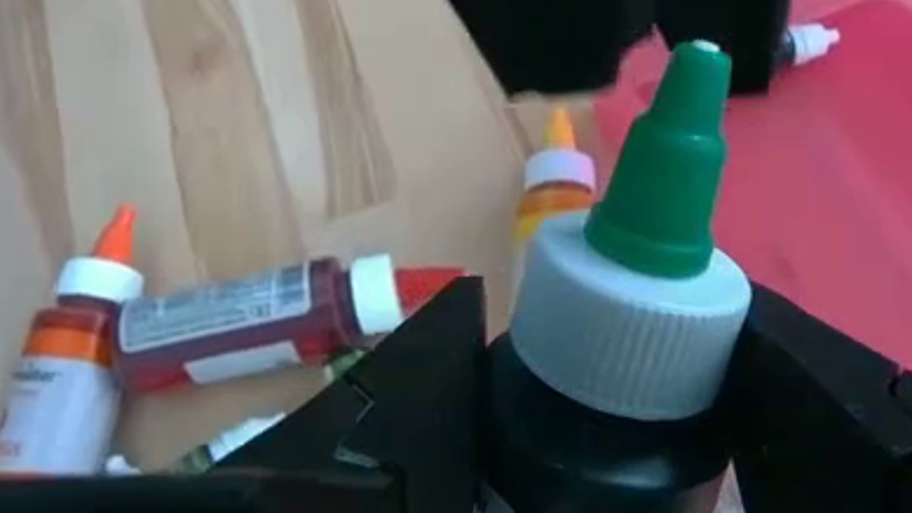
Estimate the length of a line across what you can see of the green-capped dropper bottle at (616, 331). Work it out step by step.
Real size: about 2.6 cm
Endpoints: (514, 318), (732, 347)
Apparent size = sqrt((732 - 514)^2 + (347 - 318)^2) = 220 px
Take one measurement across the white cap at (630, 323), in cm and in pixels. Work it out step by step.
Real size: about 2.5 cm
Endpoints: (521, 292), (729, 351)
Apparent size = sqrt((729 - 521)^2 + (351 - 292)^2) = 216 px
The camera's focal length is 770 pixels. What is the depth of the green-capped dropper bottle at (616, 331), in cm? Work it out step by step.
Depth = focal length * real size / apparent size = 770 * 2.6 / 220 = 9.1 cm
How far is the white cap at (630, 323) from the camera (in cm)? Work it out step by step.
Depth = focal length * real size / apparent size = 770 * 2.5 / 216 = 8.9 cm
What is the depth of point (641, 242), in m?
0.086
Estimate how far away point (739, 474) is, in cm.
9.2
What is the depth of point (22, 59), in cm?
34.7
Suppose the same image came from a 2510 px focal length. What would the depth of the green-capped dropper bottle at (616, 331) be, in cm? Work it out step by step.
Depth = focal length * real size / apparent size = 2510 * 2.6 / 220 = 29.7 cm
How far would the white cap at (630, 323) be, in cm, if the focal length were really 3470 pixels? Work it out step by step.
Depth = focal length * real size / apparent size = 3470 * 2.5 / 216 = 40.2 cm
